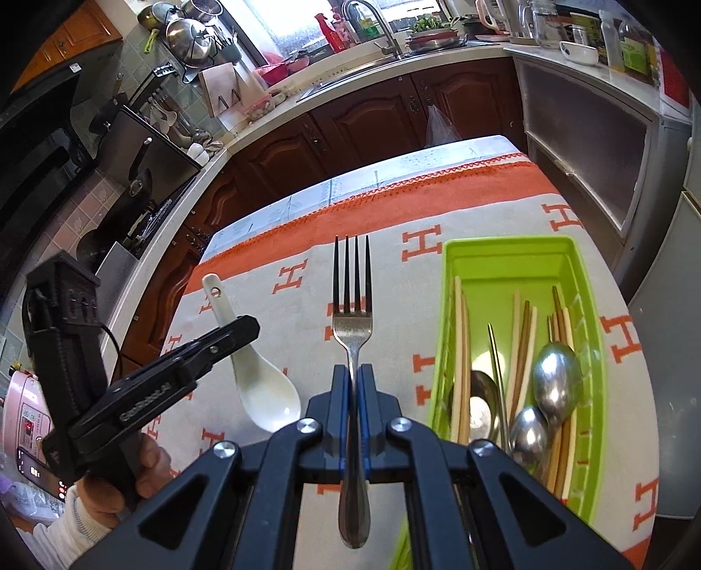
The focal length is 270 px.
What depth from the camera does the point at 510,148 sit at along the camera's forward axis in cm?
31.7

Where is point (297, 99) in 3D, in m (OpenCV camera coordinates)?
(-0.212, -0.797, 0.820)

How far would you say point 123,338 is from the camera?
412 millimetres

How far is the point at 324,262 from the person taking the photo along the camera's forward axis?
1.096ft

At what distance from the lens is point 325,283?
0.311m

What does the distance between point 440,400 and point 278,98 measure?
1415 millimetres

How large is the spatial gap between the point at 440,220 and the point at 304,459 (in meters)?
0.289

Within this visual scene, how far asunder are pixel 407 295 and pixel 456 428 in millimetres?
136

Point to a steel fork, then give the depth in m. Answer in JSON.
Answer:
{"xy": [352, 325], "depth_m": 0.139}

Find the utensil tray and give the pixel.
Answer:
(583,281)

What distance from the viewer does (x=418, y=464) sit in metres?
0.061

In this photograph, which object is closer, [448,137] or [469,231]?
[469,231]

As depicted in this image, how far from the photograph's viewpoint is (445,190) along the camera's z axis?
12.45 inches

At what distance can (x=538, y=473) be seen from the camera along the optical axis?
11.7 cm

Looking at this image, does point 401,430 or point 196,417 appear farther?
point 196,417

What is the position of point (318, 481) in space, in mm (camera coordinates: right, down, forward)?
(-10, 52, 65)

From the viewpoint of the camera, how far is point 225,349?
15.4 cm

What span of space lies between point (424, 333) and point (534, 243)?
12.4 cm
